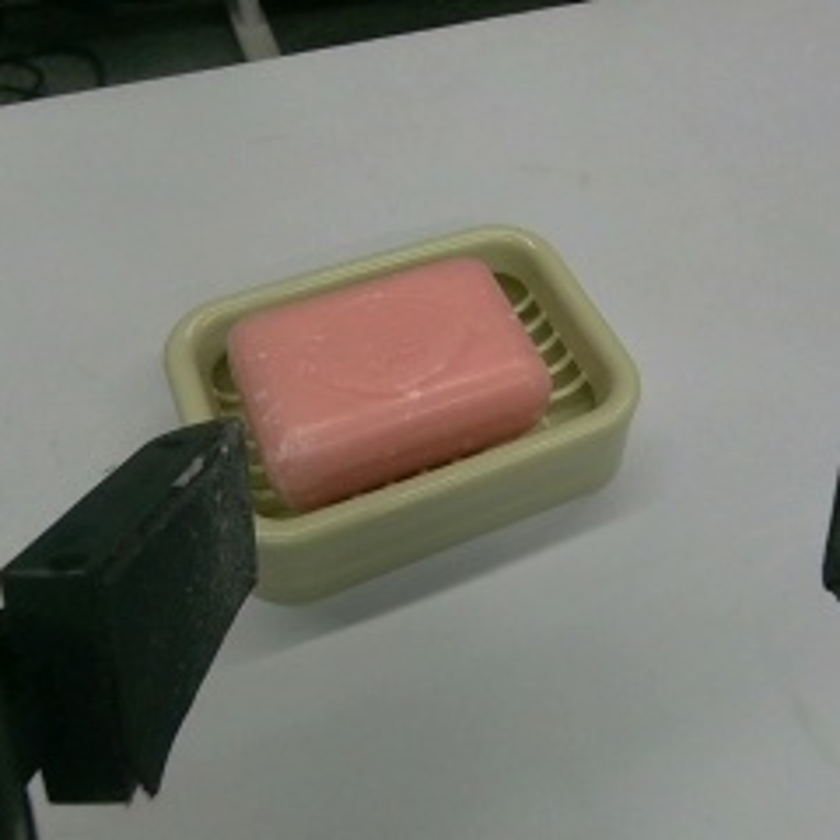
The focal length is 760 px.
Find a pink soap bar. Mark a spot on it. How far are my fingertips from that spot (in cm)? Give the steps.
Where the fingertips would meet: at (530, 471), depth ≈ 11.4 cm
Pink soap bar: at (390, 376), depth ≈ 19.4 cm
Forward = object depth − fingertip depth = 19.4 − 11.4 = 8.0 cm
Right of the fingertips ≈ -2.9 cm
Down from the fingertips ≈ -1.9 cm
Straight-line distance = √(forward² + right² + down²) = √(8.0² + (-2.9)² + (-1.9)²) = 8.7 cm
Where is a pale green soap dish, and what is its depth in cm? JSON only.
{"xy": [327, 547], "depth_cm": 18.8}
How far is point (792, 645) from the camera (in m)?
0.208
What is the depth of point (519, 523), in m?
0.223
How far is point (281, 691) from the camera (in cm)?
19.3
